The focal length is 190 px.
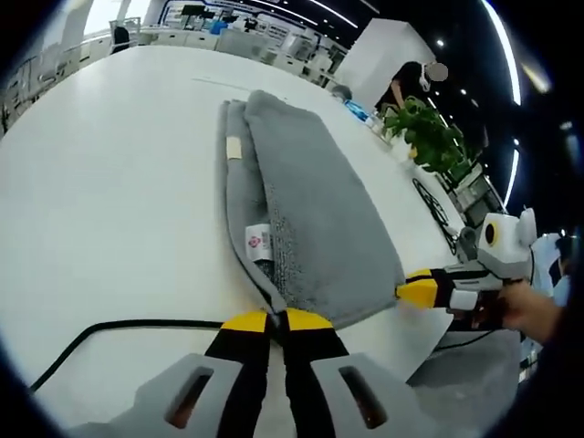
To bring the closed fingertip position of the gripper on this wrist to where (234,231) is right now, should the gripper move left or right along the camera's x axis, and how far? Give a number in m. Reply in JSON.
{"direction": "left", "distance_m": 0.036}

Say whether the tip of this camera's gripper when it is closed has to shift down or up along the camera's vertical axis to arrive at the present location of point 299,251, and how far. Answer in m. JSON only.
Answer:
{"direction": "up", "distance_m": 0.028}

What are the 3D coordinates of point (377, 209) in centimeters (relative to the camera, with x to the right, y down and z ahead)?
(15.7, -2.2, 29.9)

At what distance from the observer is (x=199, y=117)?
22.8 centimetres

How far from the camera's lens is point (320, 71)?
211.0 centimetres

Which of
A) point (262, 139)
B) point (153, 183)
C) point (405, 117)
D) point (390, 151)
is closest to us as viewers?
point (153, 183)

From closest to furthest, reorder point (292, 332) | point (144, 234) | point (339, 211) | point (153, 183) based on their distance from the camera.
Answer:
point (292, 332) < point (144, 234) < point (153, 183) < point (339, 211)

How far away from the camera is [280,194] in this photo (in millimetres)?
171

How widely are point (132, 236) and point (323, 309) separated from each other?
15.2cm

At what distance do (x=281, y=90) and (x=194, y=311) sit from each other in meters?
0.586

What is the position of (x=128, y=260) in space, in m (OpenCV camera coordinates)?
(-0.108, 0.026, 0.101)

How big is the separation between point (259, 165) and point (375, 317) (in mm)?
199

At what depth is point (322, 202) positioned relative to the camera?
0.629 feet

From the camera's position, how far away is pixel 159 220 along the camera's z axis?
12.8 centimetres

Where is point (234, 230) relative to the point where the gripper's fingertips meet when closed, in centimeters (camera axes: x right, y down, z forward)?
(-3.7, -4.4, 2.6)

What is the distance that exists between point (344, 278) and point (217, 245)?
10.6cm

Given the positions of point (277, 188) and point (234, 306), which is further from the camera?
point (277, 188)

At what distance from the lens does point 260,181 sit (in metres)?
0.186

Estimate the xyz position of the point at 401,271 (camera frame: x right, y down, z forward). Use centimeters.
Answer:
(13.9, 5.8, 19.5)

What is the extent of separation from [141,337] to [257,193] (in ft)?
0.495

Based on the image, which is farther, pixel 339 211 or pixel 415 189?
pixel 415 189

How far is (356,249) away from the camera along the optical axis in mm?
178

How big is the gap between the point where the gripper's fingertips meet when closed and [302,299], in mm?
16

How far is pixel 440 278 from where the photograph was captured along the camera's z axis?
0.157 m

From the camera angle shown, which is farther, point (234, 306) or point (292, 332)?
point (234, 306)

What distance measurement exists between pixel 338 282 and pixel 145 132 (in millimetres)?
261

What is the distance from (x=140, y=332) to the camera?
0.080m
